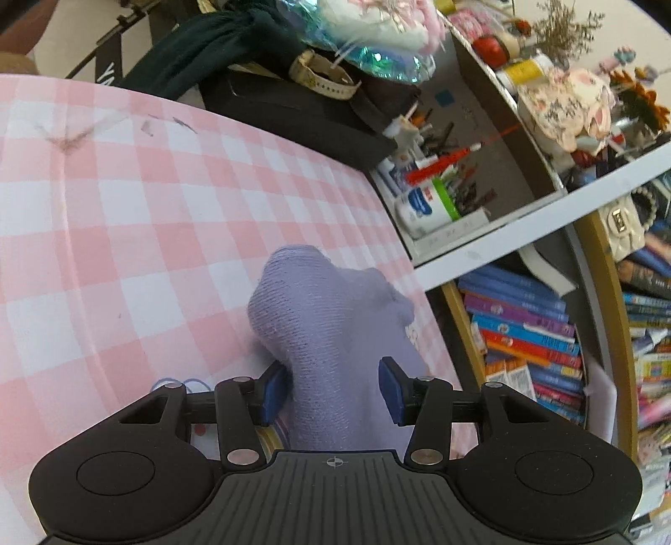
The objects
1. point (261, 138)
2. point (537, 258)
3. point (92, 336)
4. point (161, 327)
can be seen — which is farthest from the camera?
point (537, 258)

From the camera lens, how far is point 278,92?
0.276 meters

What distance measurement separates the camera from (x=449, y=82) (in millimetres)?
630

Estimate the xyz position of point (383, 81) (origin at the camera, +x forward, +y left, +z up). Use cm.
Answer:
(34.6, -6.3, 27.7)

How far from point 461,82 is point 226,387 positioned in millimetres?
856

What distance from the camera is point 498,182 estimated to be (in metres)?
0.629

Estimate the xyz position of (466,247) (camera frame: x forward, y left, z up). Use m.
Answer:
(0.450, -0.200, 0.065)

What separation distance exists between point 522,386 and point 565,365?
0.387ft

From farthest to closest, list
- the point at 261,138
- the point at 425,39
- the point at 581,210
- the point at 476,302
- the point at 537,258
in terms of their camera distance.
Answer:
1. the point at 476,302
2. the point at 537,258
3. the point at 581,210
4. the point at 425,39
5. the point at 261,138

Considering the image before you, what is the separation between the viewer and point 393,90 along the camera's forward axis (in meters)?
0.356

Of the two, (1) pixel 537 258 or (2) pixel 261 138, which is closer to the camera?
(2) pixel 261 138

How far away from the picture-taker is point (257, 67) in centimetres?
27.3

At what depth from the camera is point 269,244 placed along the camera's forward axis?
0.204 meters

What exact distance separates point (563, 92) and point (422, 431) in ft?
1.820

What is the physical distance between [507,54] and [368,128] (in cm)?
34.1

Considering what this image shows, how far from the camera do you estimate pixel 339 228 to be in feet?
1.028

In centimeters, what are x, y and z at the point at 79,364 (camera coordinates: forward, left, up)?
(8.0, 8.9, -2.6)

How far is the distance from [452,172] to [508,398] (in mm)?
587

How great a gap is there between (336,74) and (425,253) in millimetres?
343

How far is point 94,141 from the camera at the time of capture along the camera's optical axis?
0.355 ft

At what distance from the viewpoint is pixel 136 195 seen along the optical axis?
0.125m

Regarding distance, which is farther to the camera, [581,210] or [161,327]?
[581,210]

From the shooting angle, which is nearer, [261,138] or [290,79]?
[261,138]
